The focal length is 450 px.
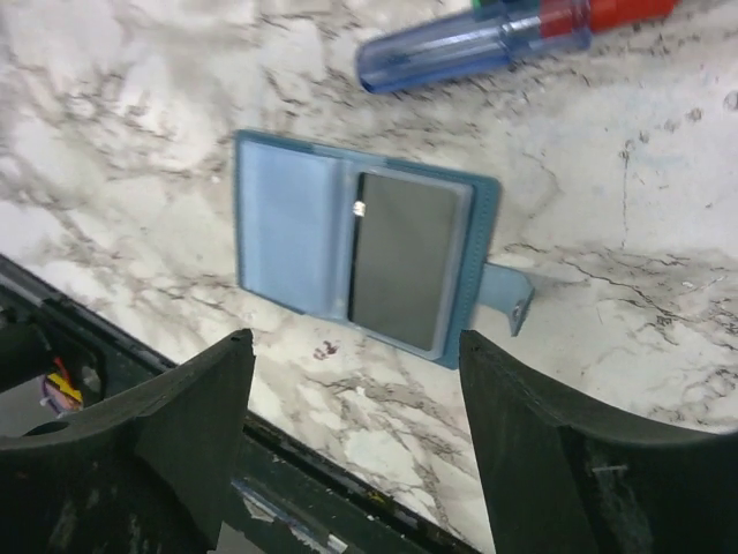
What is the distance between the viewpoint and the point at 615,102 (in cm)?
17.3

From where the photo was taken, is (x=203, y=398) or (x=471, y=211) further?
(x=471, y=211)

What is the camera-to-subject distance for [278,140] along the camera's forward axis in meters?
0.25

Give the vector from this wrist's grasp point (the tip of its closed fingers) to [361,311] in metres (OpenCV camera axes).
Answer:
(0.000, -0.002, 0.104)

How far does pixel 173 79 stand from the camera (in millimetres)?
284

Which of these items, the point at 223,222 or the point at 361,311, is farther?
the point at 223,222

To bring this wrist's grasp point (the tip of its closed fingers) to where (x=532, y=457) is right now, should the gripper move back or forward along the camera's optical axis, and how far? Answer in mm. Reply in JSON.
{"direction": "back", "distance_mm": 68}

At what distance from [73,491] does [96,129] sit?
0.36m

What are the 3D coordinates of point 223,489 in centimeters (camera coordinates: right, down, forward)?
(-4.0, 5.6, 11.9)

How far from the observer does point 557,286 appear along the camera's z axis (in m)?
0.21

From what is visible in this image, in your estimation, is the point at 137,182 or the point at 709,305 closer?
the point at 709,305

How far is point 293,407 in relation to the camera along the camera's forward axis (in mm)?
330

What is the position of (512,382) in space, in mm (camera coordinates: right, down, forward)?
(30, 22, 95)

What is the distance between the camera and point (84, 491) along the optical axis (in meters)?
0.06

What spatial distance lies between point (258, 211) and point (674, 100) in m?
0.21

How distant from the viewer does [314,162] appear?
237 millimetres

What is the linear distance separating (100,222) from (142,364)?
0.455 ft

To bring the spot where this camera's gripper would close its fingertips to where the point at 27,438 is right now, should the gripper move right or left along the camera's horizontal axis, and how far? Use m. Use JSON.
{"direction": "left", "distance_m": 0.046}

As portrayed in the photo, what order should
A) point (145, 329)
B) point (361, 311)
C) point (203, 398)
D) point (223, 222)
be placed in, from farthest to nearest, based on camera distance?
point (145, 329), point (223, 222), point (361, 311), point (203, 398)

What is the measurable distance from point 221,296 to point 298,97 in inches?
6.14

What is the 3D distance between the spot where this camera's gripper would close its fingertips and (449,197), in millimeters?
92

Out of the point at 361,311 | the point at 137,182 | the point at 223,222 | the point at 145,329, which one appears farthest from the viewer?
the point at 145,329

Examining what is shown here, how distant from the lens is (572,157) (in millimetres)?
187

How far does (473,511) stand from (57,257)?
0.43 m

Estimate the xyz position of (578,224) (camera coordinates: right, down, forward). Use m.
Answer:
(0.089, -0.024, 0.194)

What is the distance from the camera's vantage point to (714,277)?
0.576 ft
